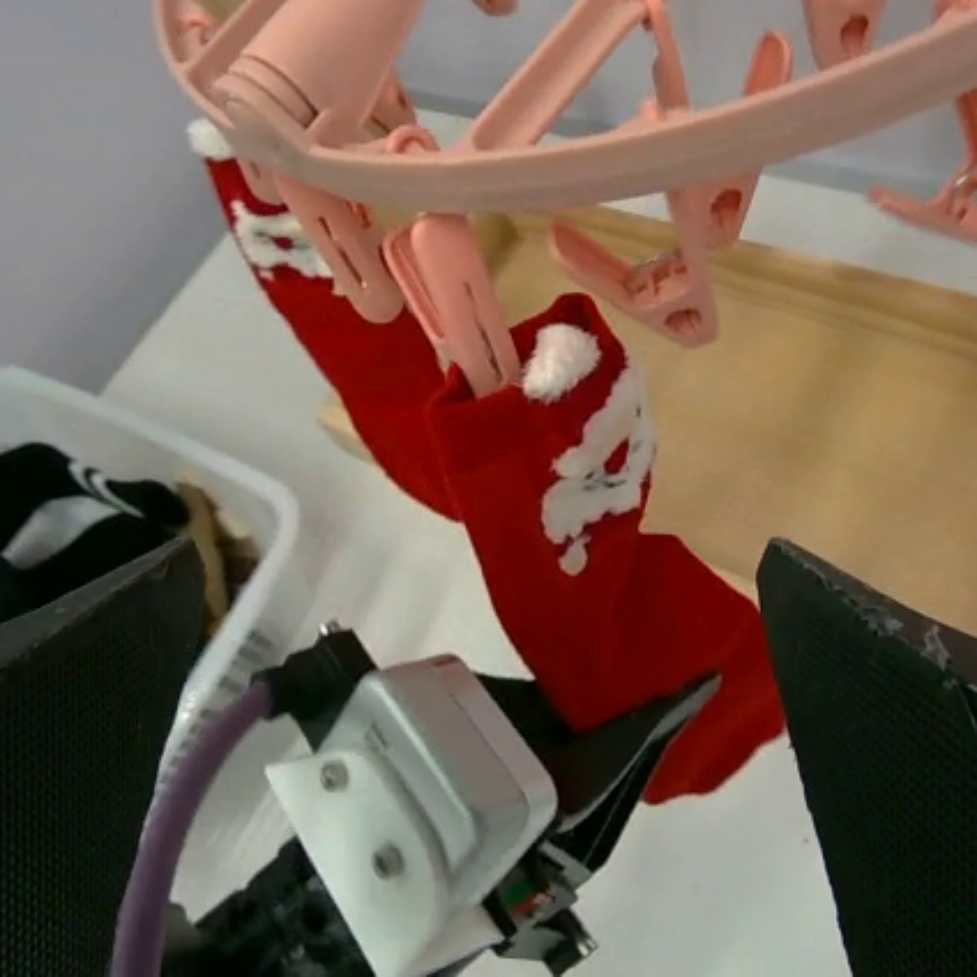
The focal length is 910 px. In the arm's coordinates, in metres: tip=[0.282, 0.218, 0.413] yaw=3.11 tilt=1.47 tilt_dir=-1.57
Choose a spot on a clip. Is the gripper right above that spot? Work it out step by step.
Clip: pixel (436, 256)
Where the gripper would land: (615, 757)
Offset right in the picture ≈ -0.011 m
Offset up in the picture ≈ 0.075 m
Picture right, in the arm's axes = (cos(yaw), sin(yaw)) = (cos(3.11), sin(3.11)) = (-1.000, 0.032)
Picture up, in the arm's axes = (-sin(yaw), cos(yaw)) = (-0.032, -1.000)
Move = offset right × picture right + offset up × picture up = -0.011 × (-1.000, 0.032) + 0.075 × (-0.032, -1.000) = (0.009, -0.075) m
Goal = tip + move = (0.282, 0.218) + (0.009, -0.075) = (0.291, 0.143) m
Length of the move = √(0.009² + (-0.075)²) = 0.076 m
Lined up (within 0.02 m)? 0.076 ≥ 0.02, so no
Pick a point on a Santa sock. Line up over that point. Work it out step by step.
Santa sock: pixel (609, 609)
Where the gripper would land: (615, 757)
Offset right in the picture ≈ 0.004 m
Offset up in the picture ≈ 0.038 m
Picture right, in the arm's axes = (cos(yaw), sin(yaw)) = (cos(3.11), sin(3.11)) = (-1.000, 0.032)
Picture up, in the arm's axes = (-sin(yaw), cos(yaw)) = (-0.032, -1.000)
Move = offset right × picture right + offset up × picture up = 0.004 × (-1.000, 0.032) + 0.038 × (-0.032, -1.000) = (-0.005, -0.038) m
Goal = tip + move = (0.282, 0.218) + (-0.005, -0.038) = (0.277, 0.180) m
Length of the move = √((-0.005)² + (-0.038)²) = 0.038 m
Already lined up (within 0.02 m)? 0.038 ≥ 0.02, so no
